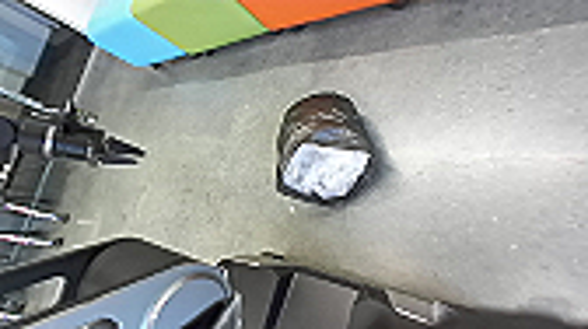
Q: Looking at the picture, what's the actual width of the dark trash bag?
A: 25.9 centimeters
